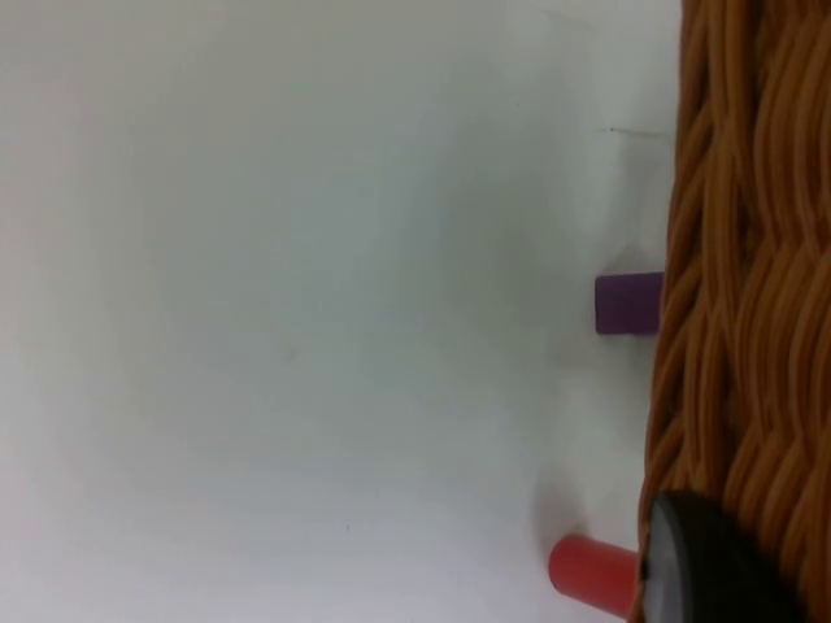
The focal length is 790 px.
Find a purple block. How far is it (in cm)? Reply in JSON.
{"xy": [627, 299], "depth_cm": 40.0}
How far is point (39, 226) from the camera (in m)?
0.301
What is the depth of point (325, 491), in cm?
33.8
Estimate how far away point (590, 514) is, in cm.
39.3
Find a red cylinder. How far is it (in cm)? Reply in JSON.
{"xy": [592, 571], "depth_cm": 35.6}
